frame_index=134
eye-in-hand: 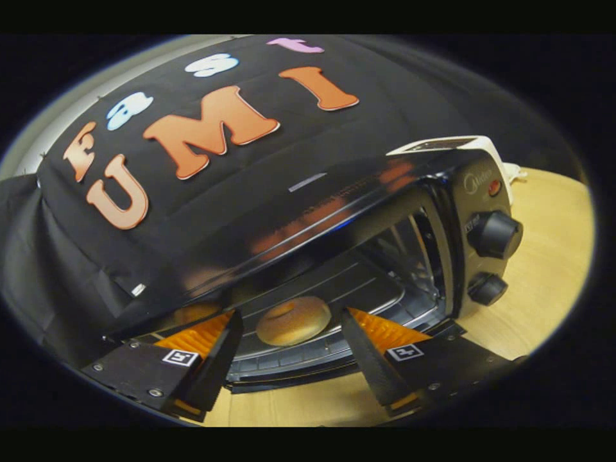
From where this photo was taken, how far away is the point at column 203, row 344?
The distance between the lens and the point at column 203, row 344 is 3.3 inches.
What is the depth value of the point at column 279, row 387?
The point at column 279, row 387 has a depth from the camera of 6.1 inches.
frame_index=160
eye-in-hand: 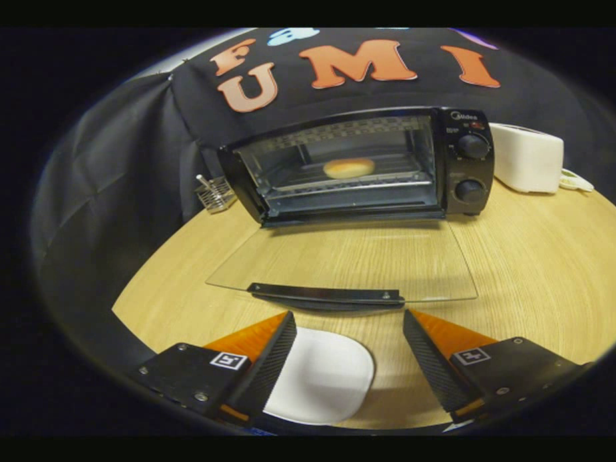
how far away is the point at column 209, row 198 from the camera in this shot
The camera depth at the point at column 209, row 198 is 25.9 inches.
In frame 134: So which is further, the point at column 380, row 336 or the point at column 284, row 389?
Of the point at column 380, row 336 and the point at column 284, row 389, the camera is farther from the point at column 284, row 389.
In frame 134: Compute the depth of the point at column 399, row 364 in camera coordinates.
The distance between the lens and the point at column 399, row 364 is 2.3 inches.
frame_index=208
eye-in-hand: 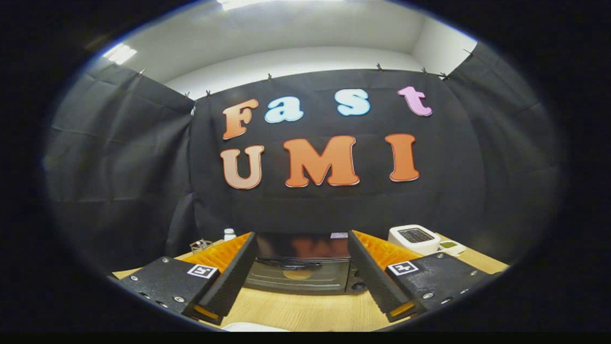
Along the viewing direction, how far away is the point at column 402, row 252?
The point at column 402, row 252 sits 3.6 inches from the camera.
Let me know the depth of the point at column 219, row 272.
From the lens, the point at column 219, row 272 is about 2.8 inches away.
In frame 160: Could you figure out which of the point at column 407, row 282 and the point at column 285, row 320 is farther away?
Comparing the point at column 407, row 282 with the point at column 285, row 320, the object at greater depth is the point at column 407, row 282.
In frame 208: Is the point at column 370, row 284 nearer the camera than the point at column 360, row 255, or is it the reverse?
Of the point at column 370, row 284 and the point at column 360, row 255, the lower depth value goes to the point at column 370, row 284.
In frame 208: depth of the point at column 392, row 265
The point at column 392, row 265 appears at a camera distance of 2.8 inches.
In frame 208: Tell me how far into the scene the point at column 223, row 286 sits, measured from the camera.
The point at column 223, row 286 sits 2.4 inches from the camera.
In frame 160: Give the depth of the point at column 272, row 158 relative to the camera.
Seen from the camera, the point at column 272, row 158 lies at a depth of 16.1 inches.
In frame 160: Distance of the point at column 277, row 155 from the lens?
In camera coordinates, the point at column 277, row 155 has a depth of 16.7 inches.
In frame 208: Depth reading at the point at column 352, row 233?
In camera coordinates, the point at column 352, row 233 has a depth of 5.4 inches.
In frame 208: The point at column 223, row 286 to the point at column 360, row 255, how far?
From the point at column 223, row 286 to the point at column 360, row 255 it is 3.7 inches.
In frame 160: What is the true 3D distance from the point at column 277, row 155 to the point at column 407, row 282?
A string stretched from the point at column 277, row 155 to the point at column 407, row 282 would measure 14.5 inches.
